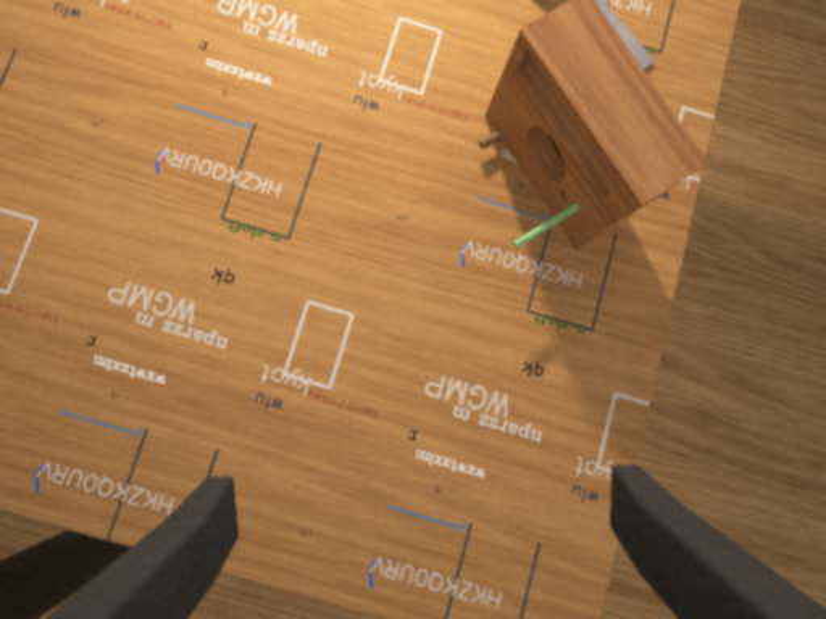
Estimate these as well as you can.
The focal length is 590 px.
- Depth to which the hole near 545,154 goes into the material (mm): 21
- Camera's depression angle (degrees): 81
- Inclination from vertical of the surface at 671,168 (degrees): 90
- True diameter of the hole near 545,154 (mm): 51
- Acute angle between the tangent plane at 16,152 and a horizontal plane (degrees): 0
